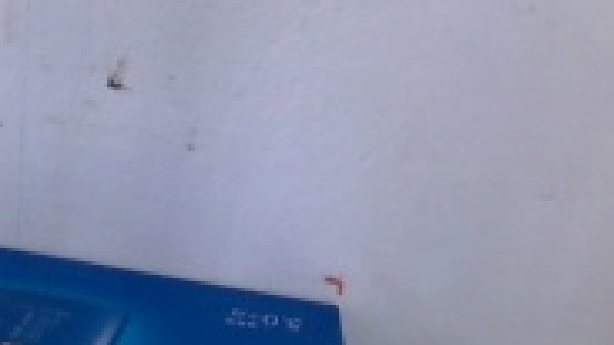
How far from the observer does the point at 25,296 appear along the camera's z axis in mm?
286

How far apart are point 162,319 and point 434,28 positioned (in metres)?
0.166

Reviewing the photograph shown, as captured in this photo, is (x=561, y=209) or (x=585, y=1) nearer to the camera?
(x=585, y=1)

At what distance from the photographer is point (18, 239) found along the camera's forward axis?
0.332m

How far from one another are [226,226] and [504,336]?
144 mm

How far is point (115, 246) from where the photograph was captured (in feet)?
1.098

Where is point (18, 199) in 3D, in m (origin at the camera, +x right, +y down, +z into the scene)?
(-0.135, 0.012, 0.328)

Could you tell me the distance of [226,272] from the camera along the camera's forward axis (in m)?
0.341

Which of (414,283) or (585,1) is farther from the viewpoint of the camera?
(414,283)

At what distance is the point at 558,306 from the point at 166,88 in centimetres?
20.8

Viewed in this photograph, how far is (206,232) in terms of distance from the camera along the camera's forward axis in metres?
0.335

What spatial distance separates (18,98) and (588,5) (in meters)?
0.246

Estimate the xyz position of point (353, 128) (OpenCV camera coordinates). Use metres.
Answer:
(0.019, -0.018, 0.326)

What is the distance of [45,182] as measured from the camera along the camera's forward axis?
0.326 meters

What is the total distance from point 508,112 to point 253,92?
11.0cm

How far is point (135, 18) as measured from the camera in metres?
0.310

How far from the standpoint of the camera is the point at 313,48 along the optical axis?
317mm

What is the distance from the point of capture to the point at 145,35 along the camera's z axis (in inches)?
12.29

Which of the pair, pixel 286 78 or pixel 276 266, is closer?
pixel 286 78

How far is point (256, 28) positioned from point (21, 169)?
0.124 m

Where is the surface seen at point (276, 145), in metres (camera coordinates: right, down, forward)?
(-0.014, -0.011, 0.327)
